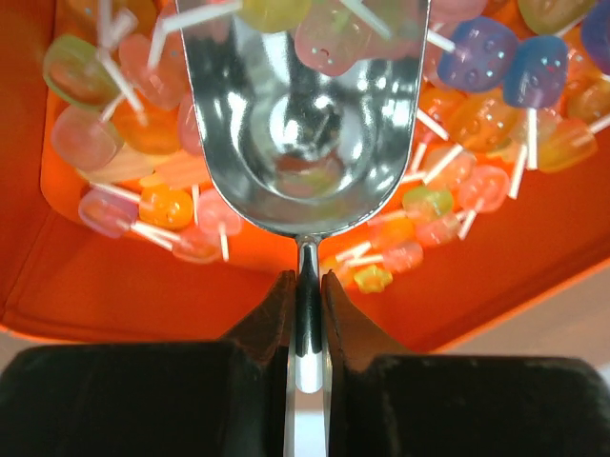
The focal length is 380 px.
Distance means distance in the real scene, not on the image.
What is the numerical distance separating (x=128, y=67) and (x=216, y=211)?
0.067 m

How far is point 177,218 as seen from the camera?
0.547 feet

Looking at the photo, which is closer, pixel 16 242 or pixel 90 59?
pixel 90 59

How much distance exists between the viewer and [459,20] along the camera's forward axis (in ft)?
0.348

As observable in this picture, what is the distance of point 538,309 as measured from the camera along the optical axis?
294mm

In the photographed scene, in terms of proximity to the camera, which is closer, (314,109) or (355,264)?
(314,109)

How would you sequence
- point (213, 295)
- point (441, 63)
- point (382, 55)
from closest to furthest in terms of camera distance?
point (382, 55)
point (441, 63)
point (213, 295)

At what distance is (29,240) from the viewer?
0.143m

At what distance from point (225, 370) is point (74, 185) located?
151 mm

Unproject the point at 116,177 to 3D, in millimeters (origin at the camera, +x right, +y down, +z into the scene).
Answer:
(-78, -23, 147)

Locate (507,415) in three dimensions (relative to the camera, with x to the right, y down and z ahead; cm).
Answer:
(1.6, 1.5, 3.0)

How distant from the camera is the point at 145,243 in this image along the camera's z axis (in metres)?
0.175

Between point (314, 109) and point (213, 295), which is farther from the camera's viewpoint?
point (213, 295)

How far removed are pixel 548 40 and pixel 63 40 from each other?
14.4 cm

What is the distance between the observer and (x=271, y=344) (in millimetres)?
73

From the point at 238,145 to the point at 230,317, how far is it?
0.102m

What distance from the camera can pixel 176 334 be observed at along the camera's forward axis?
161 millimetres

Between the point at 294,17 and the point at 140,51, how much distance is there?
0.166 feet

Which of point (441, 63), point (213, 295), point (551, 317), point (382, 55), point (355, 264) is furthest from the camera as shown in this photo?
point (551, 317)

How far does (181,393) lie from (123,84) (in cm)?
11.5

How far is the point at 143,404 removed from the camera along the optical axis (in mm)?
30

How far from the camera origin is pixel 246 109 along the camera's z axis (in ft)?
0.333

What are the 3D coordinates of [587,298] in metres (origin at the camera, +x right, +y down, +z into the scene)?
(0.213, 0.050, 0.287)
